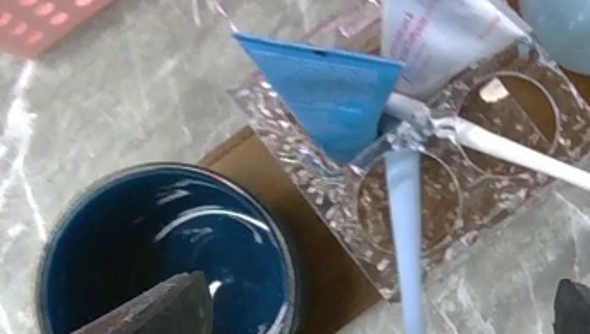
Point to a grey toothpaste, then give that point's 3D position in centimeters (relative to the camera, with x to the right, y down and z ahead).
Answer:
[432,4], at (3.8, -4.5, 20.5)

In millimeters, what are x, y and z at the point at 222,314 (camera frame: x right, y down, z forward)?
(-31, 65, 335)

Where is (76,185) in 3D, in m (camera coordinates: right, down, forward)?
(-0.106, 0.010, 0.387)

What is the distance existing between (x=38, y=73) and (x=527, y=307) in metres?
0.270

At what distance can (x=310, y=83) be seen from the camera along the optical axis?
219 millimetres

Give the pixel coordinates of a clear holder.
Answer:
(465, 222)

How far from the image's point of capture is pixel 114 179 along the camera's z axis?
0.268m

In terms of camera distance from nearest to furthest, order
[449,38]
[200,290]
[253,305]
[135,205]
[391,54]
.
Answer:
[200,290] → [449,38] → [391,54] → [135,205] → [253,305]

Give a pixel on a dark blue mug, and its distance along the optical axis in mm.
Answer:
(135,229), 314 mm

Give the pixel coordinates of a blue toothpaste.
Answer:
[325,92]

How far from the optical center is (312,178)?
264mm

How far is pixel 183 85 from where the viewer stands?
0.386m

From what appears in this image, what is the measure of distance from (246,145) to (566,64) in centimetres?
14.7

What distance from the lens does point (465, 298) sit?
356 millimetres

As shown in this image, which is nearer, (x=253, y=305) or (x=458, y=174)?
(x=458, y=174)

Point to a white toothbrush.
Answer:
(580, 178)

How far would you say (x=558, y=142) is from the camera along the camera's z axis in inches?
10.13

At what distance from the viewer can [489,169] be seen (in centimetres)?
25.8

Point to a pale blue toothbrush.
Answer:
(406, 290)

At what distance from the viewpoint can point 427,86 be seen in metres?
0.254

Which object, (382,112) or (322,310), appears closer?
(382,112)

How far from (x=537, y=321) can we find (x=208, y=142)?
0.186 m

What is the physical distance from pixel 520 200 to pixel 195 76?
0.629 feet
